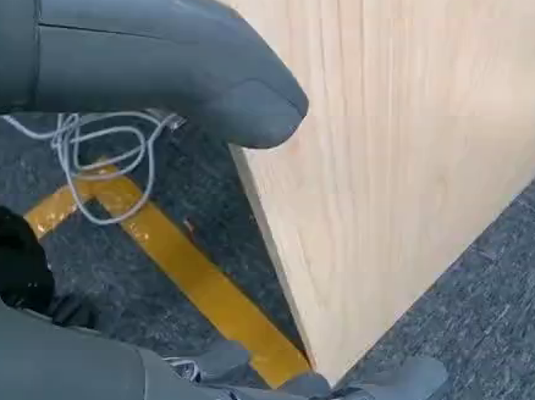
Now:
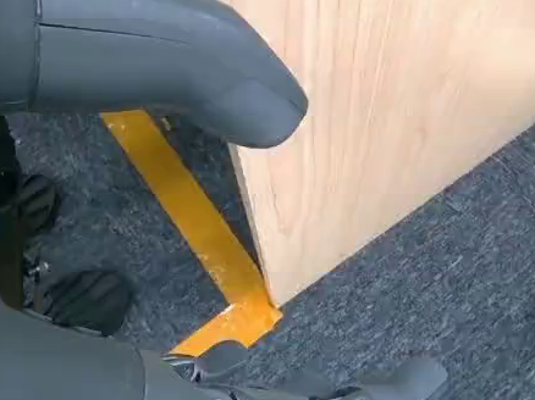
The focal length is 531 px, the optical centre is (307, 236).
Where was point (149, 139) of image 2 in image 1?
[174, 244]
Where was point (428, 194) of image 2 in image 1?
[459, 248]
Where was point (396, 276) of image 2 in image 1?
[445, 336]
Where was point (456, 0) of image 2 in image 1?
[452, 39]
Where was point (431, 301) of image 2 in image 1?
[487, 358]
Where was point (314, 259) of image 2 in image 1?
[357, 331]
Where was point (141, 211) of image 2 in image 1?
[175, 315]
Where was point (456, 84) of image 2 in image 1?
[467, 126]
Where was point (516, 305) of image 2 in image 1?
out of view
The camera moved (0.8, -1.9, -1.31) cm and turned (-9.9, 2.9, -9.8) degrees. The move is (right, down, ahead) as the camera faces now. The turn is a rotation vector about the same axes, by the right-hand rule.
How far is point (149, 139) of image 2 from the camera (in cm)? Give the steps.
In image 1: (174, 244)
Lens distortion: small
Corrected for the turn = (174, 244) rotated by (9.9, -2.9, 9.8) degrees = (151, 125)
Parallax in y = 125 − 139 = -14 px
Pixels from centre = 125 − 236 = -111 px
Depth = (focal length × move down − pixels from centre × move ahead) / parallax = (531 × (-1.9) − (-111) × (-1.31)) / (-14) = (-1008.9 − 145.41) / (-14) = -1154.31 / (-14) = 82.5 cm
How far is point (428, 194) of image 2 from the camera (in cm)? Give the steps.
In image 1: (459, 248)
Lens distortion: small
Corrected for the turn = (459, 248) rotated by (9.9, -2.9, 9.8) degrees = (435, 180)
Parallax in y = 180 − 194 = -14 px
Pixels from centre = 180 − 236 = -56 px
Depth = (focal length × move down − pixels from centre × move ahead) / parallax = (531 × (-1.9) − (-56) × (-1.31)) / (-14) = (-1008.9 − 73.36) / (-14) = -1082.26 / (-14) = 77.3 cm
